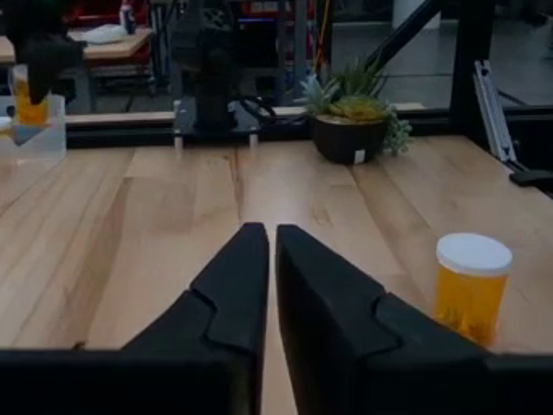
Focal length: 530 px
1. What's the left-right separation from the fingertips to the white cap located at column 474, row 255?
146mm to the right.
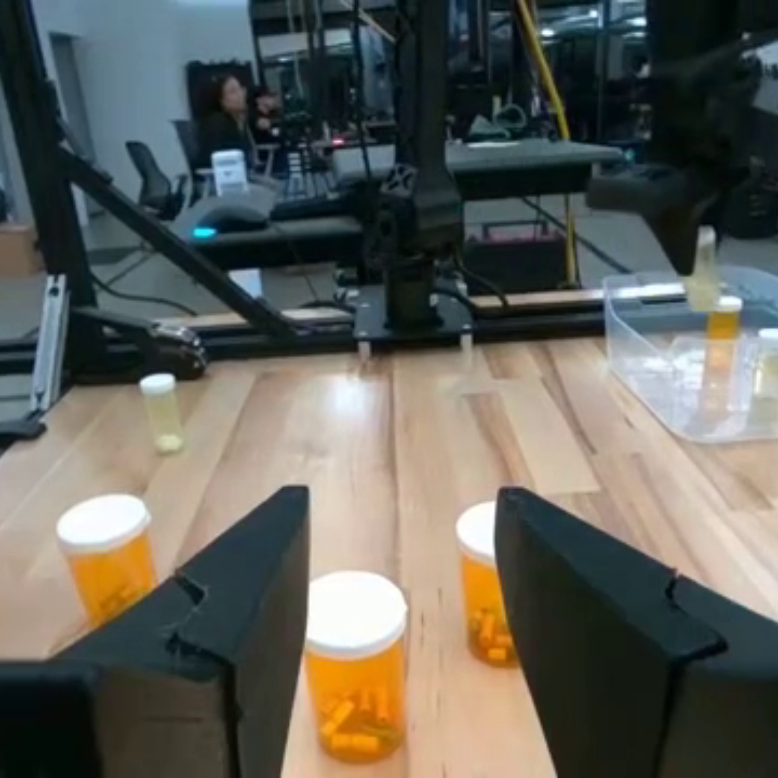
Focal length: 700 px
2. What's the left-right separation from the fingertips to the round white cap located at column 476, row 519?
47mm to the right.
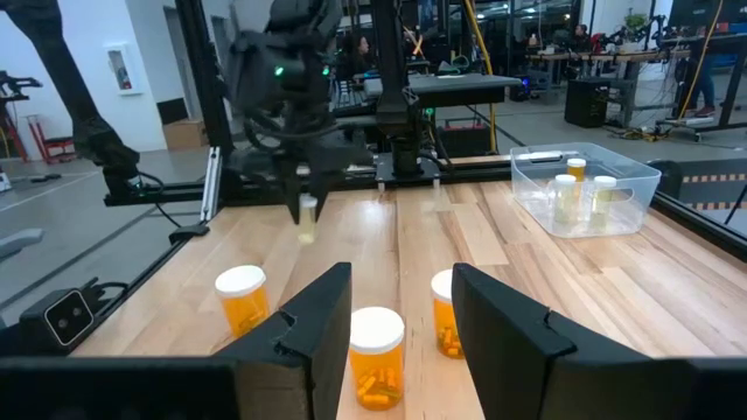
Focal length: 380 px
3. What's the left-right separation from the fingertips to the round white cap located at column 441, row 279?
47mm to the right.
